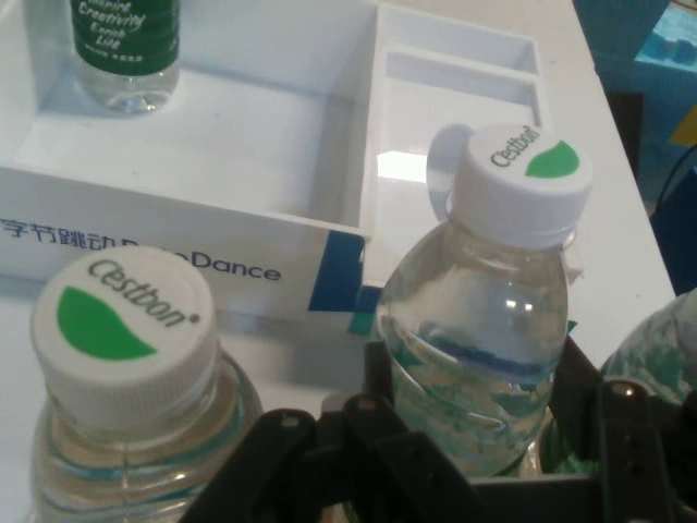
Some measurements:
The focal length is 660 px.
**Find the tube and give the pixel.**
no tube visible

**Estimate the real-world distance between the point at (245,35) and the white open box near (273,141). I need it in cm. A rough figure will do. Just the number.**
7

**Give me the depth of the point at (246,296). I need it in cm. A rough figure will do. Just the number.**
33

